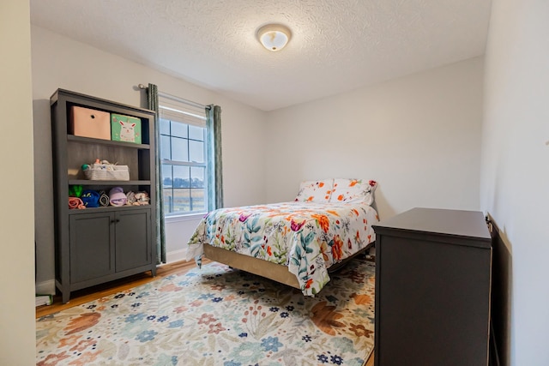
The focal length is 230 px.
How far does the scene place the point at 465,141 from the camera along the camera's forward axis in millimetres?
2793

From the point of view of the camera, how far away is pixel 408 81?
10.4 ft

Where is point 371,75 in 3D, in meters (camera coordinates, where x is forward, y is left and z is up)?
(3.12, -1.29, 1.44)

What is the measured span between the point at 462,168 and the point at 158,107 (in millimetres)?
3782

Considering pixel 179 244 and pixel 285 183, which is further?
pixel 285 183

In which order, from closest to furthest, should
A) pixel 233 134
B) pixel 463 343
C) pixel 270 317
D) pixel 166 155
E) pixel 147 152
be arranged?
pixel 463 343 < pixel 270 317 < pixel 147 152 < pixel 166 155 < pixel 233 134

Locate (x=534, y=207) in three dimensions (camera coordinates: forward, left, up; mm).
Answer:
(720, -802, -74)

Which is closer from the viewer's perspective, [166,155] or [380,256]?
[380,256]

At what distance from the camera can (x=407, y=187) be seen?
3.18 metres

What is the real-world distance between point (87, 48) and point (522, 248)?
12.0 ft

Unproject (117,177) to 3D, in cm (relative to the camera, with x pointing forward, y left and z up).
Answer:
(243, 163, 5)

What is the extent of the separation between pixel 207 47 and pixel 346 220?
233cm

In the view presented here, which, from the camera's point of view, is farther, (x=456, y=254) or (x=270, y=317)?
(x=270, y=317)

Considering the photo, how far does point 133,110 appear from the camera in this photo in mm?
2531

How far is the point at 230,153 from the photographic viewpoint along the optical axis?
156 inches

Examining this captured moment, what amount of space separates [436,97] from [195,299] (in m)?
3.60

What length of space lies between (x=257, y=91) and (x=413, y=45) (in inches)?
82.8

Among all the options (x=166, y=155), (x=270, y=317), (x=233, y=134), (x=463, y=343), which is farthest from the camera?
(x=233, y=134)

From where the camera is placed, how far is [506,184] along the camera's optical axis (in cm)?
117

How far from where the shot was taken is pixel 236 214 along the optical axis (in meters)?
2.39

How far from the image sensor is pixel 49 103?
2.23 metres

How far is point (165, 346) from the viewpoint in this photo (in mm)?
1479

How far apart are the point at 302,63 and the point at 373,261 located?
2.66m
